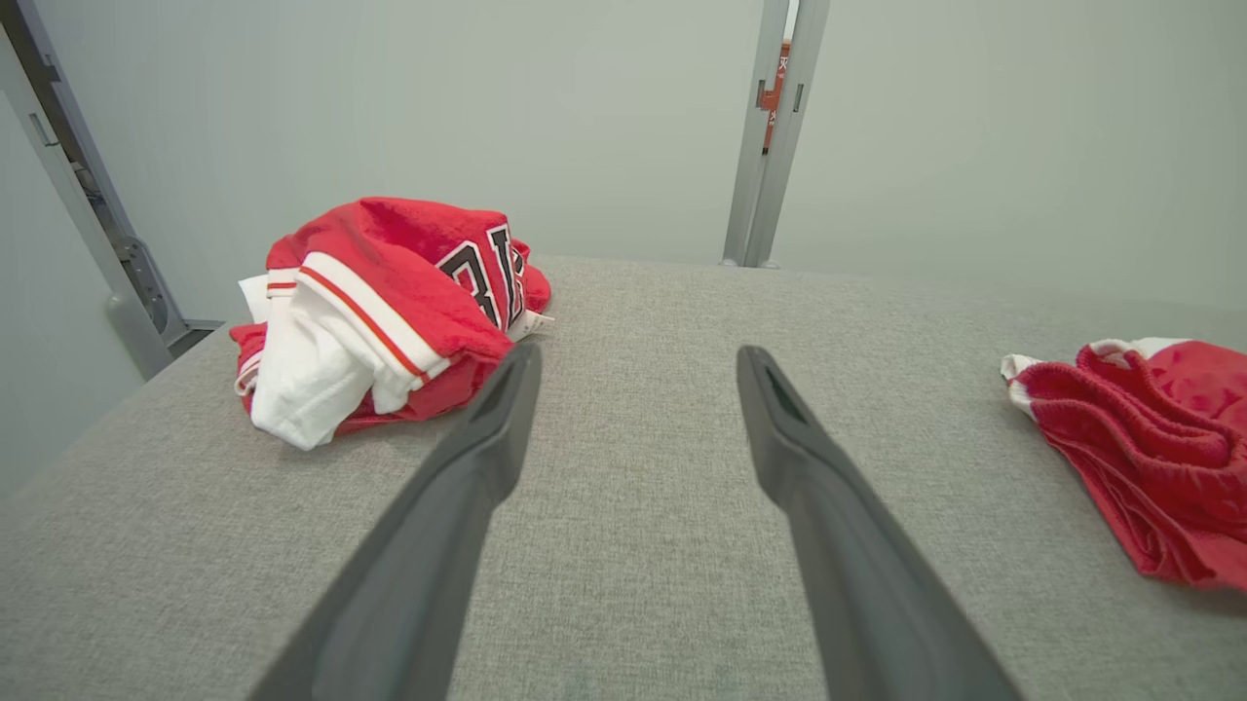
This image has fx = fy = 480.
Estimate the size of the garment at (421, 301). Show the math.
Physical size ≈ 18.7 cm
Opposite edges: (240, 348), (538, 271)
Size in pixels = sqrt((538 - 240)^2 + (348 - 271)^2) = 308 px
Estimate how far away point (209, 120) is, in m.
0.65
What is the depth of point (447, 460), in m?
0.07
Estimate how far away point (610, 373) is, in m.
0.29
